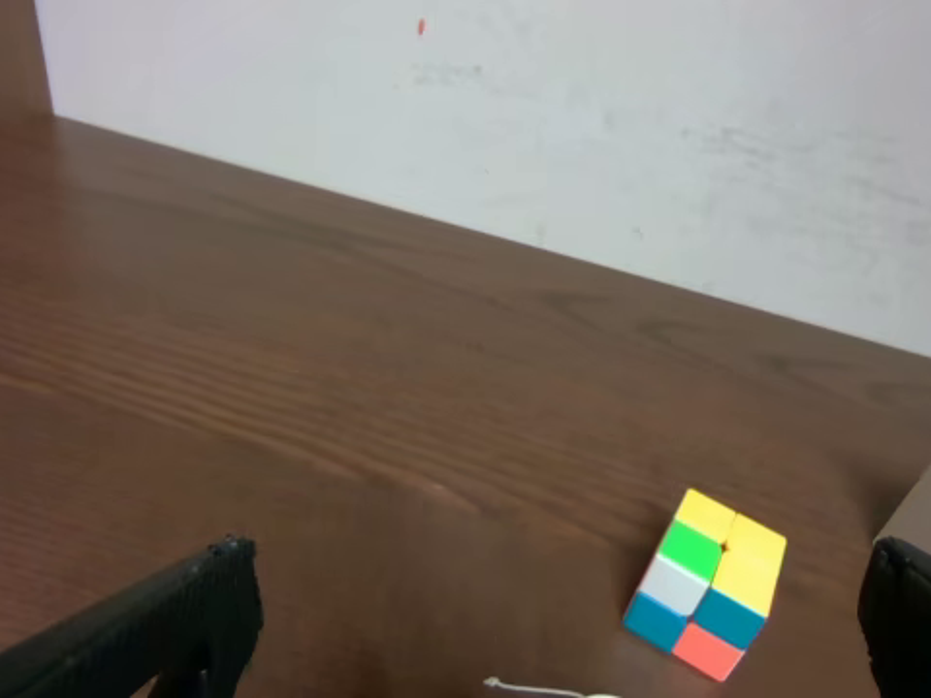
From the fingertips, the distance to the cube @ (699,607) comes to 19.0 centimeters.
